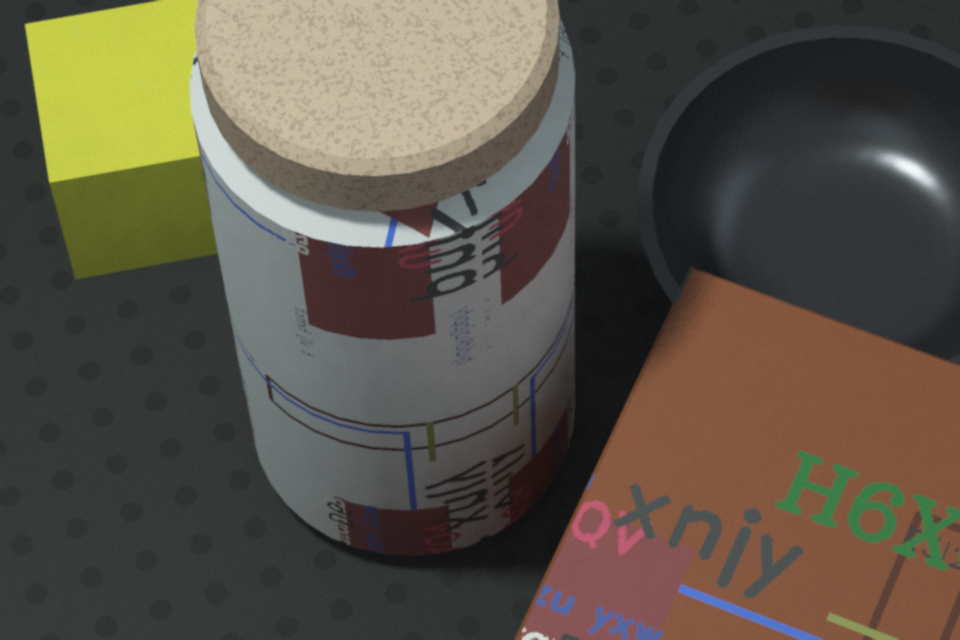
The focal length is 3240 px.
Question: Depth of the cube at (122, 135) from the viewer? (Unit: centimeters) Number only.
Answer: 64.5

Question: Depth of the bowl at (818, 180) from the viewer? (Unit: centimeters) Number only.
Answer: 67.6

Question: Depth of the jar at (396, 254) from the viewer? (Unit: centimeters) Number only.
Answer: 53.2

